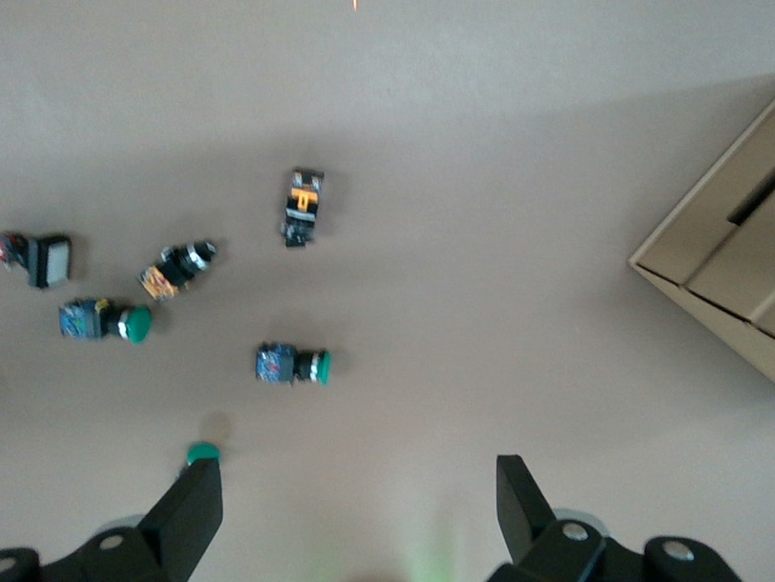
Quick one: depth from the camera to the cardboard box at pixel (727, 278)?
~0.402m

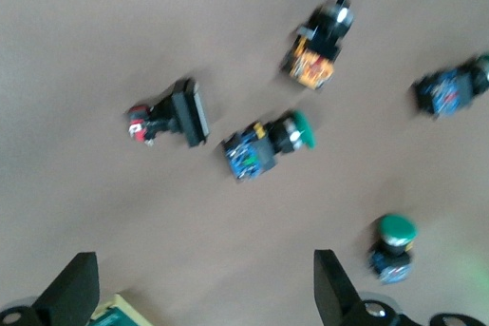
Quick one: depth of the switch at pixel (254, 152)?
~0.321m

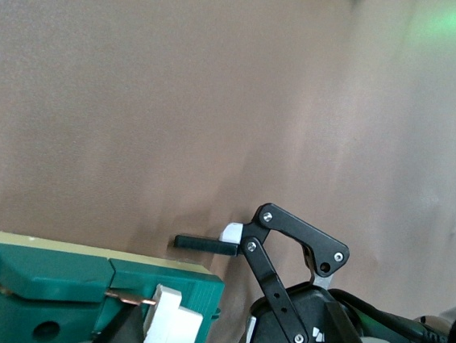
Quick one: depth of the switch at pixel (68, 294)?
~0.122m

